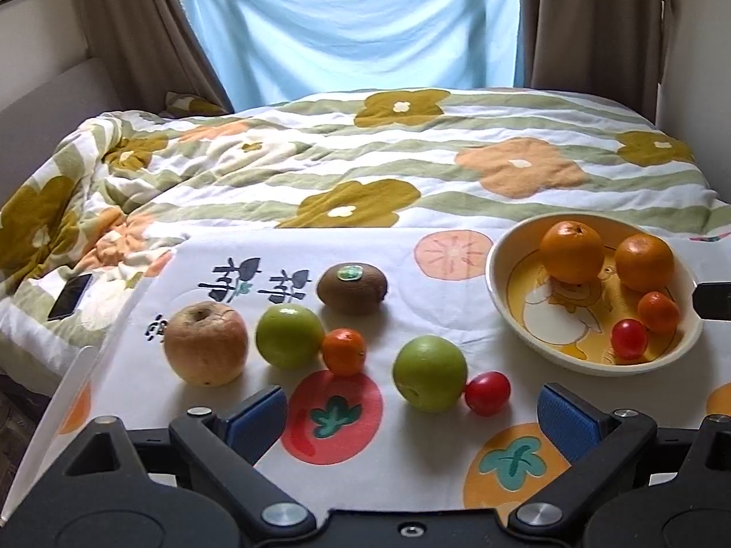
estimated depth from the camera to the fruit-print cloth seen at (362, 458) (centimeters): 28.2
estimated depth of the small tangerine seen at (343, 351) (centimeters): 31.7
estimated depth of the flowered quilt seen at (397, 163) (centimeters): 93.4
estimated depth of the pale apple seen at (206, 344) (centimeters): 29.4
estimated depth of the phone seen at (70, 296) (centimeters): 71.8
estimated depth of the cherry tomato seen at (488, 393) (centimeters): 28.9
